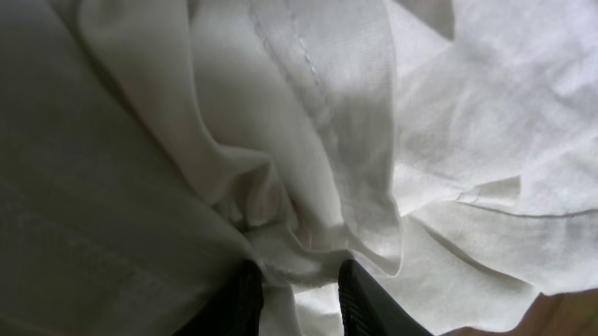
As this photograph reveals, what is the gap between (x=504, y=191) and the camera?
0.119m

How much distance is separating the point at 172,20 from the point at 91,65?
0.081ft

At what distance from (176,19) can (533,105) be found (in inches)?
4.81

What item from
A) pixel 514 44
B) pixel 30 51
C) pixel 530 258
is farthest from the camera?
pixel 530 258

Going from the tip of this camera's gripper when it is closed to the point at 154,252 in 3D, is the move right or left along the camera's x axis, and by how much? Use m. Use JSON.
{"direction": "left", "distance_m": 0.041}

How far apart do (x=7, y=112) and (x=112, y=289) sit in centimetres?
5.3

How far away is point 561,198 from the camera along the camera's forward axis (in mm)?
133

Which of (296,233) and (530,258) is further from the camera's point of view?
(530,258)

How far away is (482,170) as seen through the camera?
0.356 feet

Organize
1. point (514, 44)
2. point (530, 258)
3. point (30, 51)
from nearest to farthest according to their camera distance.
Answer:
point (30, 51), point (514, 44), point (530, 258)

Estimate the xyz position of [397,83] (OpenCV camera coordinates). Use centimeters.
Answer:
(3.1, -2.7, 9.6)

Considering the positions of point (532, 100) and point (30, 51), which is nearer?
point (30, 51)

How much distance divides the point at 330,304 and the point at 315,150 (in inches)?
2.27

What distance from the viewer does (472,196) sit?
0.115 m

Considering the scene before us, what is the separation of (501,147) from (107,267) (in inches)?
5.21

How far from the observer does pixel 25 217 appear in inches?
3.13

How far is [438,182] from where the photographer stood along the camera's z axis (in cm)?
10.5

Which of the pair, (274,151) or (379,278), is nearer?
(274,151)

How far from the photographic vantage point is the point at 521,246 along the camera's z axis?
0.126m

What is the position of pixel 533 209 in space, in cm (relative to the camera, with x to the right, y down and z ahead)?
(10.0, 1.8, 12.9)

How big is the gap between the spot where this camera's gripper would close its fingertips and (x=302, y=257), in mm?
6

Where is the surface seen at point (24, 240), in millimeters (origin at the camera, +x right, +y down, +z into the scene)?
(-74, 19, 80)

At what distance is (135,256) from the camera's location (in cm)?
8.5

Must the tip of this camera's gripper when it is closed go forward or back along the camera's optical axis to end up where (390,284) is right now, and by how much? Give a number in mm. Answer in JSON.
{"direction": "forward", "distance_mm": 18}

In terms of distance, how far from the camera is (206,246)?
0.292ft

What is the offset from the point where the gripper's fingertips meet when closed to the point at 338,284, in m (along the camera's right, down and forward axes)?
(0.013, 0.004, 0.003)

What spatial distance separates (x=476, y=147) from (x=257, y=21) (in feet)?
0.271
